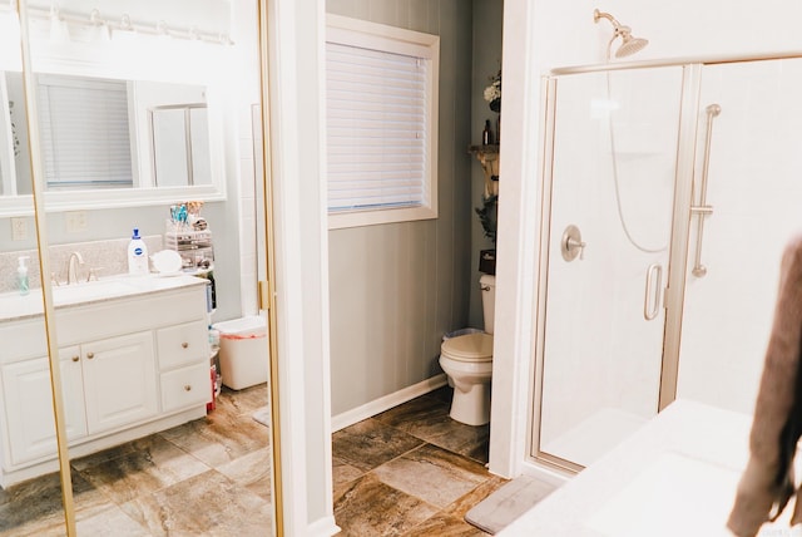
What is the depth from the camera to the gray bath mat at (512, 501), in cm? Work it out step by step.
Edge pixels: (475, 527), (544, 477)
Actual span parallel to the image plane ≈ 35.5 cm
Apparent span = √((544 - 475)² + (527 - 477)²) = 85 px
Focal length ≈ 650 px
Distance from the camera = focal length · actual span / apparent span = 650 · 35.5 / 85 = 271.5 cm
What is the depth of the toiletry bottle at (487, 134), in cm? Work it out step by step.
Edge pixels: (487, 119), (487, 146)
Actual span parallel to the image plane ≈ 15.4 cm
Apparent span = 146 - 119 = 27 px
Distance from the camera = focal length · actual span / apparent span = 650 · 15.4 / 27 = 370.7 cm
